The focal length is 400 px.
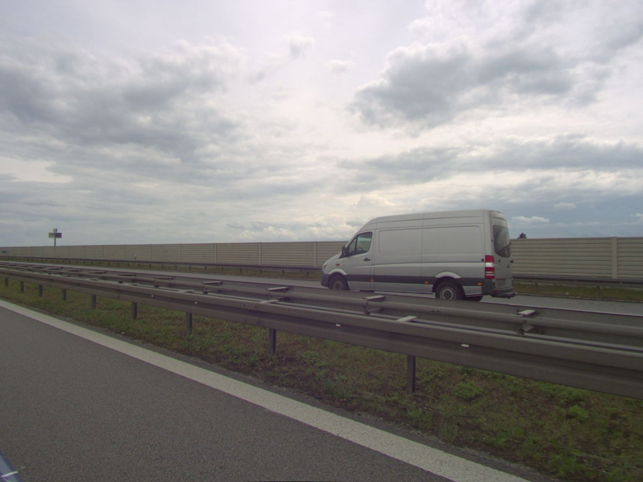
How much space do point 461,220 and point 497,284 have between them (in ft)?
6.07

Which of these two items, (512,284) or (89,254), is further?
(89,254)

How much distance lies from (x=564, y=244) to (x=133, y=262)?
34.8 metres

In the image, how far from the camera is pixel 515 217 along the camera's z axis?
33.3ft

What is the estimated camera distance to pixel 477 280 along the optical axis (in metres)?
10.6

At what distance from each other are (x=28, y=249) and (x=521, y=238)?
7055 centimetres

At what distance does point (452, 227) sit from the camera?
11.1 metres

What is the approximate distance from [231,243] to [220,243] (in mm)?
1227

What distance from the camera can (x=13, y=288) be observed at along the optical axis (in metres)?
13.3

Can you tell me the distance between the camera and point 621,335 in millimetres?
4358

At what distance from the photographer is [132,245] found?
3936 cm

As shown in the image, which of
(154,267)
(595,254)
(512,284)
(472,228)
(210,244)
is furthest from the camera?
(154,267)

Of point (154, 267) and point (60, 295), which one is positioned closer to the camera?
point (60, 295)

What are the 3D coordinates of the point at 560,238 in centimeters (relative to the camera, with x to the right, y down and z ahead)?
(541, -5, 952)

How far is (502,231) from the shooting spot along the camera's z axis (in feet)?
33.8

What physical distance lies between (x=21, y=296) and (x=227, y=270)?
17.8 meters

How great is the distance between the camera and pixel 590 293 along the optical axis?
912 centimetres

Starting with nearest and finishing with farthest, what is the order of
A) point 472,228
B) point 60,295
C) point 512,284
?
point 512,284 < point 472,228 < point 60,295

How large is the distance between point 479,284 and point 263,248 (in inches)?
770

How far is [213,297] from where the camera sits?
12.1 m

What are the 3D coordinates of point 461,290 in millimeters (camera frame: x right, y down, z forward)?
(3643, 1246, 10751)

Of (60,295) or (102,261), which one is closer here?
(60,295)

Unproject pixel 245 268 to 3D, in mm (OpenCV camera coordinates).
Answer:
(-5171, 1785, 26662)
